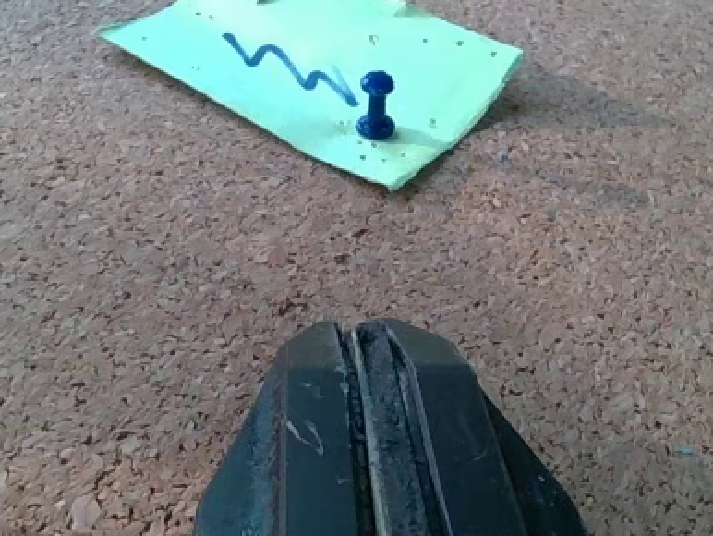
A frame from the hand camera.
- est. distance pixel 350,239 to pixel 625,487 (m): 0.06
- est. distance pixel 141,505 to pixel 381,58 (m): 0.12
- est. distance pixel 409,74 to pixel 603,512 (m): 0.11
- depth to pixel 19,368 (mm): 104
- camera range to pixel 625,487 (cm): 10
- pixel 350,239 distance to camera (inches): 5
